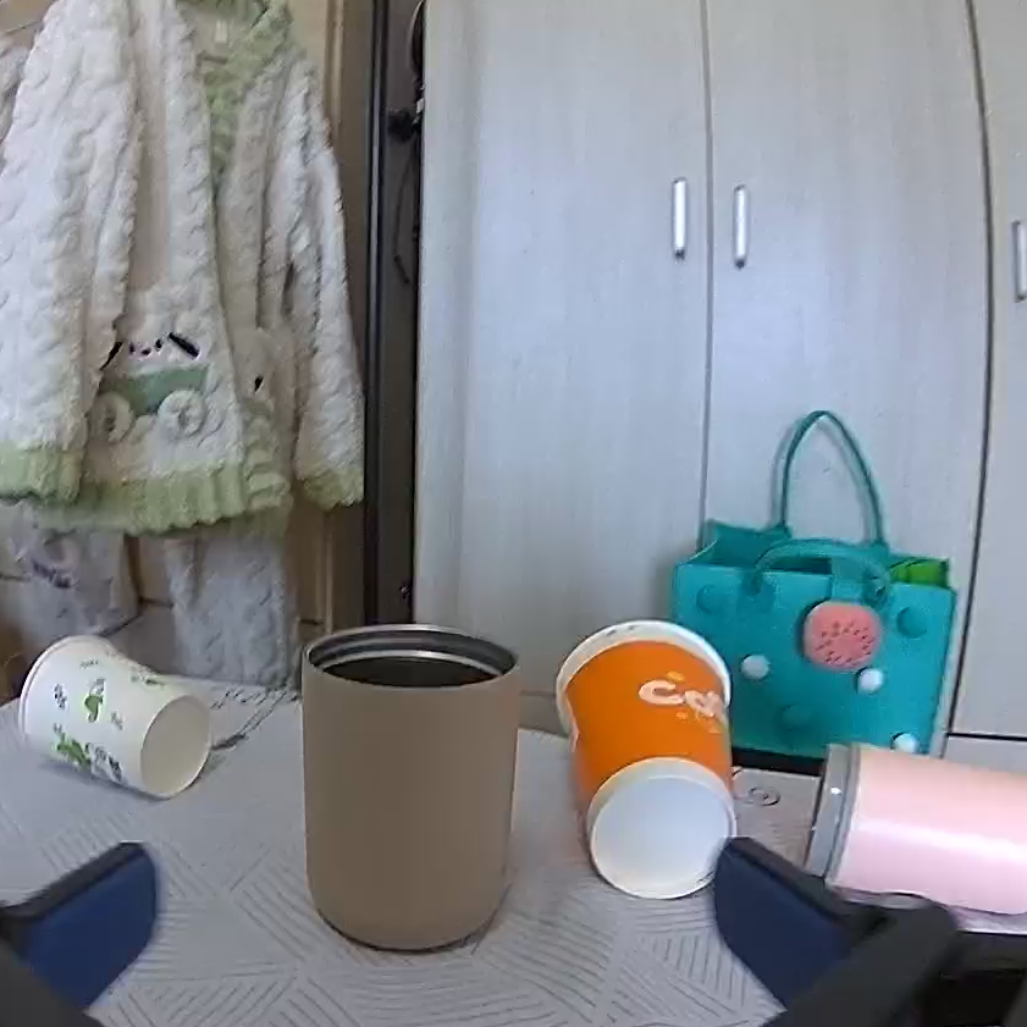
Q: Hauling the pink tumbler over to the orange paper cup located at [641, 696], which side of the pink tumbler is the trailing side, right or left?
A: right
Q: To shift the view from the tan metal-lined cylindrical cup located at [410, 712] toward the pink tumbler, should the camera pan left or right?
A: right
Q: In this frame rotated by 180 degrees, is the tan metal-lined cylindrical cup located at [410, 712] to the right or left of the orange paper cup located at [641, 696]?
A: right
